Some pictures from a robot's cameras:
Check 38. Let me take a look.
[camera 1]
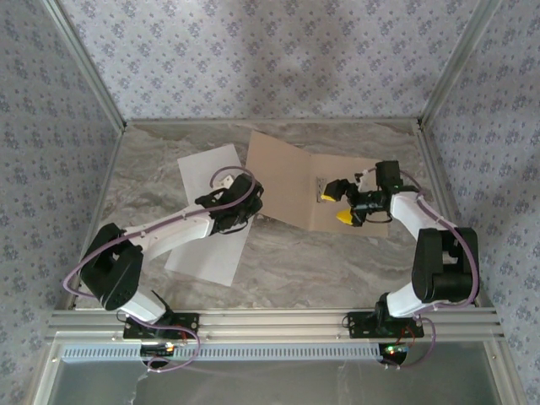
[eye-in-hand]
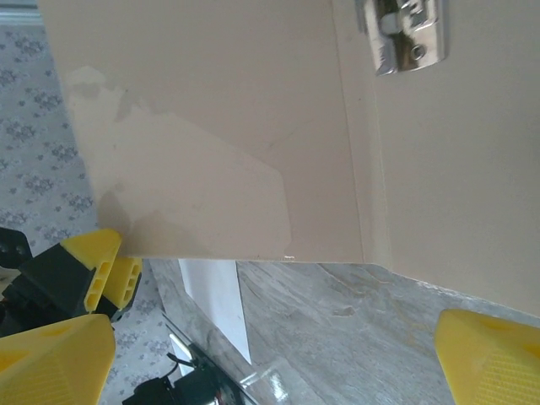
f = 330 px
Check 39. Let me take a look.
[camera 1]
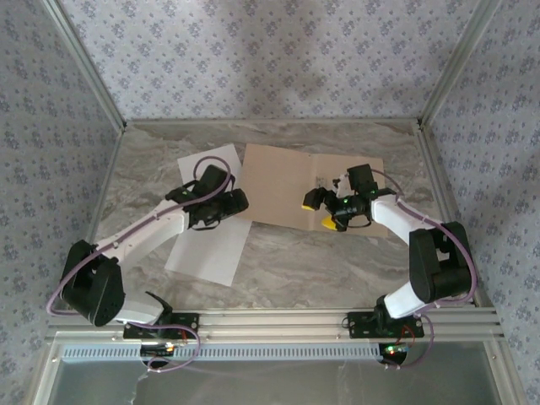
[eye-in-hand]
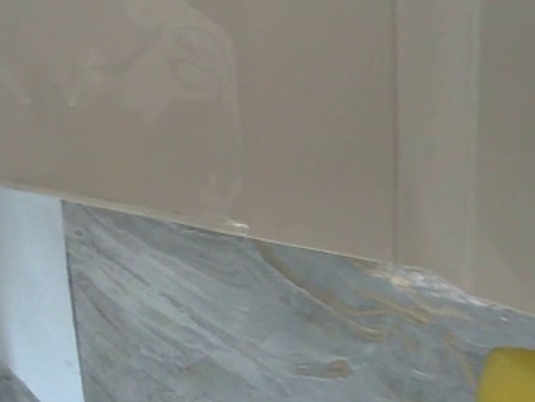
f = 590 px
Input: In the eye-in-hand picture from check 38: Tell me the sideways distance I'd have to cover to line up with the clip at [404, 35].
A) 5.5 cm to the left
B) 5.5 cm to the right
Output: B
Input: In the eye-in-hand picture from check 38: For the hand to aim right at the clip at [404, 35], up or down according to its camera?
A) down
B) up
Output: B
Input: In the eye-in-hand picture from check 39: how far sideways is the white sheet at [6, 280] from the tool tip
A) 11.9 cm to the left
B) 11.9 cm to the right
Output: A
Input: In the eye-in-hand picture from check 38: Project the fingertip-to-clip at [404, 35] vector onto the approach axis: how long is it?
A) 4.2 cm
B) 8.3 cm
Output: B
